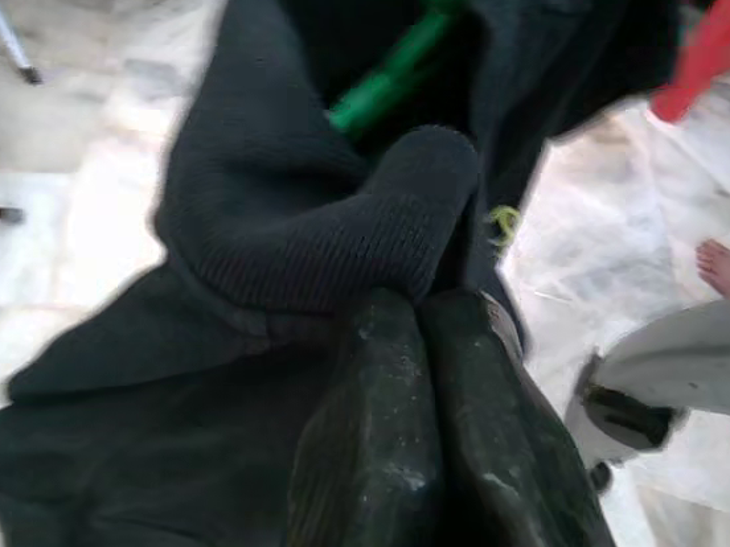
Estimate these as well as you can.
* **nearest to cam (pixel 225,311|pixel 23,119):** Pixel 225,311
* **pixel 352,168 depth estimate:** 4.6 inches
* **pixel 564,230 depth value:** 39.5 inches
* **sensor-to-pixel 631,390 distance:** 17.2 inches
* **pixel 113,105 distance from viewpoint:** 41.3 inches
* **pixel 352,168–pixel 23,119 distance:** 44.7 inches
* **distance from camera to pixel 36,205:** 36.7 inches
